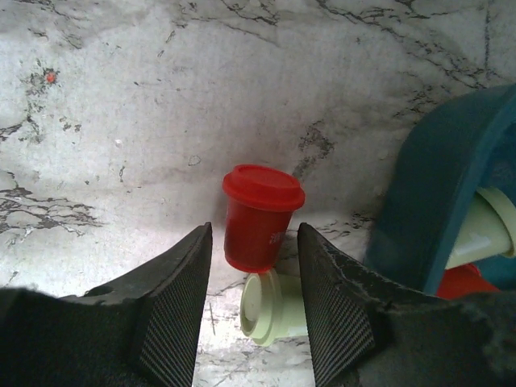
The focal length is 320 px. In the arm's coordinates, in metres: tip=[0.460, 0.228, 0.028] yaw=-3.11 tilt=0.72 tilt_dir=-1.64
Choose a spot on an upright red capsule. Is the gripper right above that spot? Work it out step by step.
Upright red capsule: at (260, 218)
Spot straight below the gripper: (247, 233)
Gap right in the image: about 0.004 m
Gap up in the image: about 0.012 m
Image right, in the arm's axes = (cos(yaw), sin(yaw)) = (cos(-3.11), sin(-3.11)) = (-1.000, -0.032)
Image up, in the arm's axes = (-sin(yaw), cos(yaw)) = (0.032, -1.000)
Move = gap right * image right + gap up * image up = 0.004 * (-1.000, -0.032) + 0.012 * (0.032, -1.000) = (-0.004, -0.012) m
New position = tip + move = (0.460, 0.228) + (-0.004, -0.012) = (0.456, 0.216) m
Distance to move = sqrt((-0.004)^2 + (-0.012)^2) = 0.013 m
Lined up (within 0.02 m)? 0.013 < 0.02, so yes
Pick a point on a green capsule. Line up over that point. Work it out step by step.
Green capsule: at (270, 310)
Spot straight below the gripper: (247, 233)
Gap right in the image: about 0.009 m
Gap up in the image: about -0.029 m
Image right, in the arm's axes = (cos(yaw), sin(yaw)) = (cos(-3.11), sin(-3.11)) = (-1.000, -0.032)
Image up, in the arm's axes = (-sin(yaw), cos(yaw)) = (0.032, -1.000)
Move = gap right * image right + gap up * image up = 0.009 * (-1.000, -0.032) + (-0.029) * (0.032, -1.000) = (-0.010, 0.029) m
New position = tip + move = (0.460, 0.228) + (-0.010, 0.029) = (0.450, 0.257) m
Distance to move = sqrt((-0.010)^2 + 0.029^2) = 0.031 m
Already lined up (within 0.02 m)? 0.031 >= 0.02, so no
